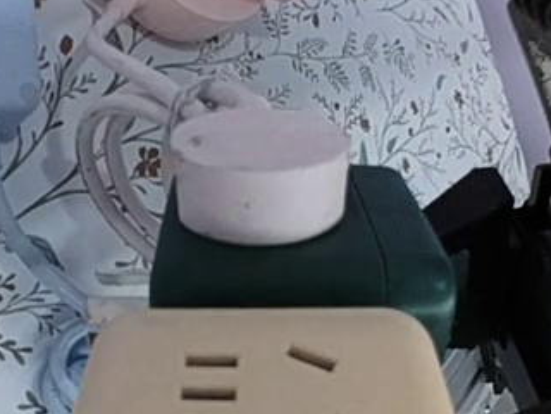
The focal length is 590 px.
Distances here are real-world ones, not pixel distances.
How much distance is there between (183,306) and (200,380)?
0.079ft

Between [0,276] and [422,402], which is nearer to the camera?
[422,402]

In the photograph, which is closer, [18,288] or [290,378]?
[290,378]

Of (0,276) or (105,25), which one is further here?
(105,25)

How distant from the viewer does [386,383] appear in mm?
78

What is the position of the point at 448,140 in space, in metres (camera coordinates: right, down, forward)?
(0.154, -0.060, 0.508)

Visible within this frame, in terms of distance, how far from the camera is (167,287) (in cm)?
10.0

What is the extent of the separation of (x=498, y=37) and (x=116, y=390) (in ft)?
2.270

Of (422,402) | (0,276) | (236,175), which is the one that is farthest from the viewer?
(0,276)

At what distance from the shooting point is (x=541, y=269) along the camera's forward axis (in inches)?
6.10

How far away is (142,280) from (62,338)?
0.048 meters

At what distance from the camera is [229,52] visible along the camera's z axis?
0.319 m

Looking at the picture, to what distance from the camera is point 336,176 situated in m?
0.107

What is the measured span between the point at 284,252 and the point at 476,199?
0.282 ft

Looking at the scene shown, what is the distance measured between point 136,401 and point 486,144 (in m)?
0.560

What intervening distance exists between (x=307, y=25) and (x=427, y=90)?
161 millimetres

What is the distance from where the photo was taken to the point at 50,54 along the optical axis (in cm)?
23.8

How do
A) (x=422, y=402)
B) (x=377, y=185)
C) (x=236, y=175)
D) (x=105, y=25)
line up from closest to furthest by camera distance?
(x=422, y=402) < (x=236, y=175) < (x=377, y=185) < (x=105, y=25)

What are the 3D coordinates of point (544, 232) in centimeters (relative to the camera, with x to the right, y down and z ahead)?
(7.6, 0.6, 15.4)

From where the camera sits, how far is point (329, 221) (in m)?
0.109

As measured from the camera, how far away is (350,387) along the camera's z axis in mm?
77

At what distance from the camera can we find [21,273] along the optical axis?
215 millimetres

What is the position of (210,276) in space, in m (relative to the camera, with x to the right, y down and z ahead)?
(-0.011, 0.012, 0.101)
